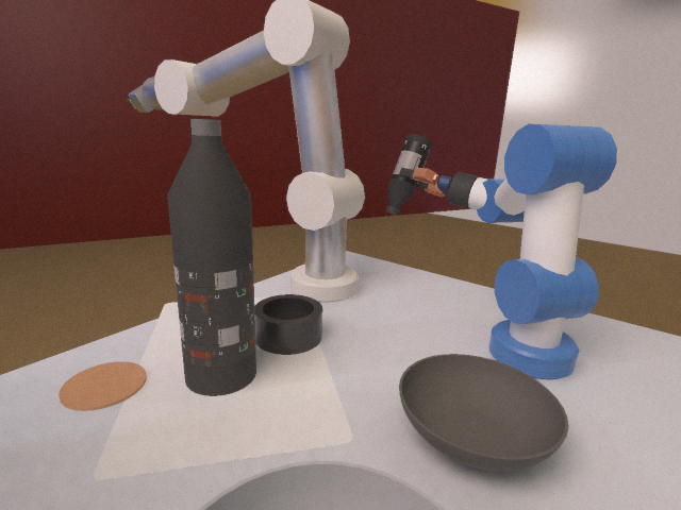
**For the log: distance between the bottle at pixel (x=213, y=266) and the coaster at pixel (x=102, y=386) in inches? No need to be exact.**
8

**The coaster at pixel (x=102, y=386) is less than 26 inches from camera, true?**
Yes

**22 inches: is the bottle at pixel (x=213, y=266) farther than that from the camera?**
No

